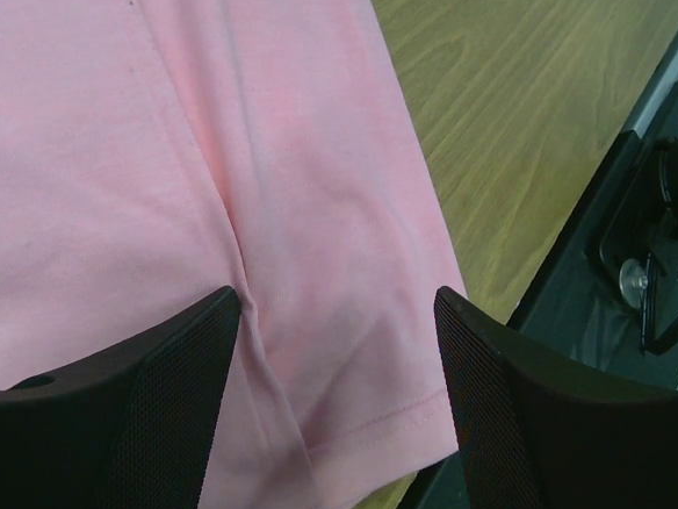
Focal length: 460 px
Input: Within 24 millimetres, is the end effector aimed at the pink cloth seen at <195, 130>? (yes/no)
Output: no
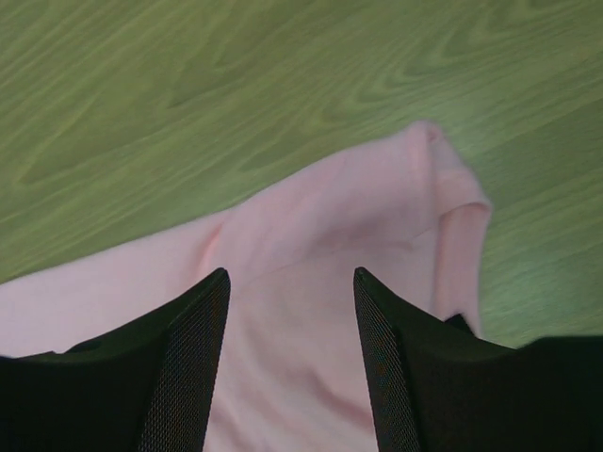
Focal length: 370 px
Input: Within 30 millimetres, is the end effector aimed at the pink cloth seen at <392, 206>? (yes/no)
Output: no
